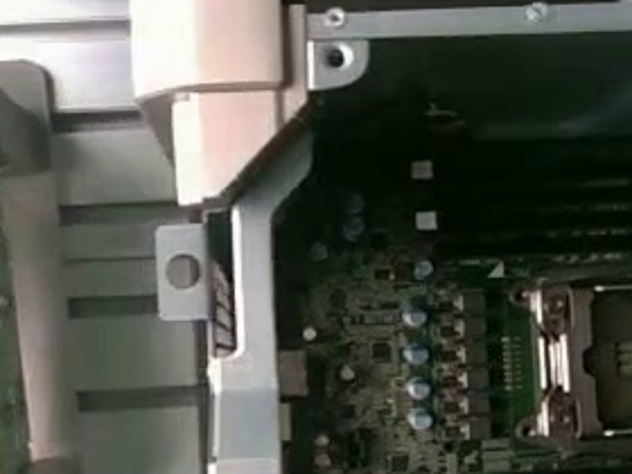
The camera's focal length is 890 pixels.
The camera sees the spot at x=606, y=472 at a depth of 354 mm.
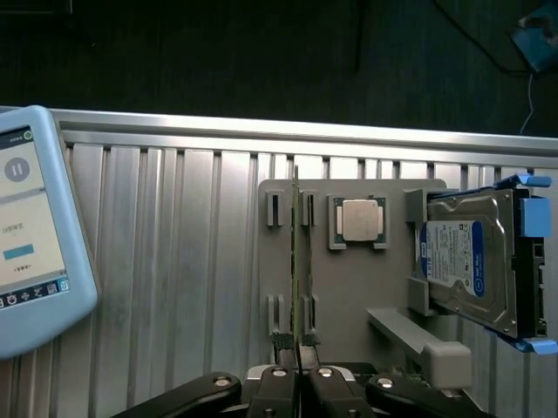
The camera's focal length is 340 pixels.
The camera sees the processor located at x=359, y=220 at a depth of 358 mm.
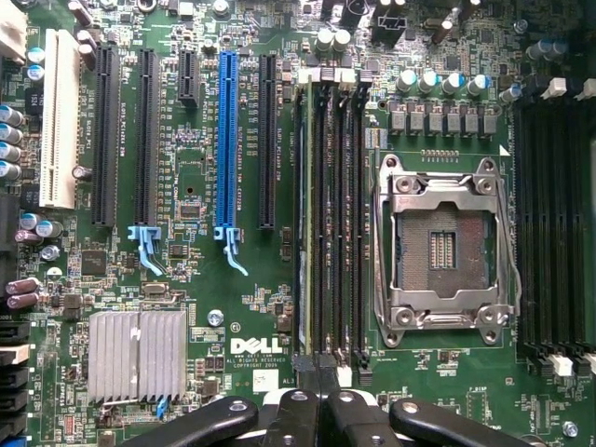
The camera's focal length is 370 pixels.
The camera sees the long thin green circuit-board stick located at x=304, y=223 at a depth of 193 mm.
